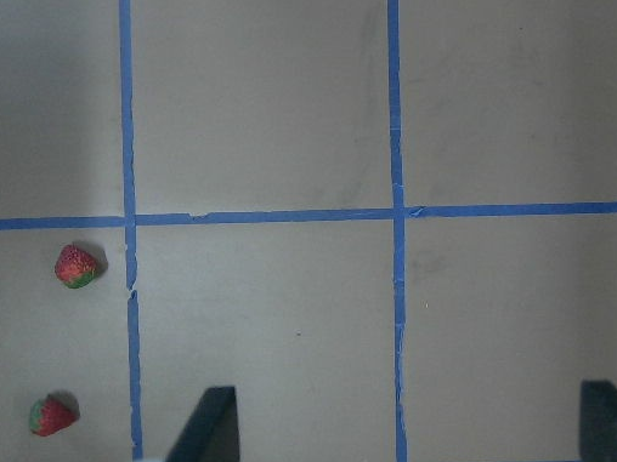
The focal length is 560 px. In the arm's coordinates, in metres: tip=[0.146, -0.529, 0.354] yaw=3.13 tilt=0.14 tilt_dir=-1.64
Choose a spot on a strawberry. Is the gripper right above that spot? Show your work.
Strawberry: pixel (75, 266)
Where the gripper would land: (378, 272)
Error right in the image ≈ -0.260 m
Error up in the image ≈ 0.014 m
Image right, in the arm's axes = (cos(yaw), sin(yaw)) = (cos(3.13), sin(3.13)) = (-1.000, 0.012)
Image up, in the arm's axes = (-sin(yaw), cos(yaw)) = (-0.012, -1.000)
Move = error right · image right + error up · image up = -0.260 · (-1.000, 0.012) + 0.014 · (-0.012, -1.000) = (0.260, -0.017) m
New position = tip + move = (0.146, -0.529) + (0.260, -0.017) = (0.406, -0.546) m
Length of the move = √(0.260² + (-0.017)²) = 0.261 m
Lined up (within 0.02 m)? 0.261 ≥ 0.02, so no
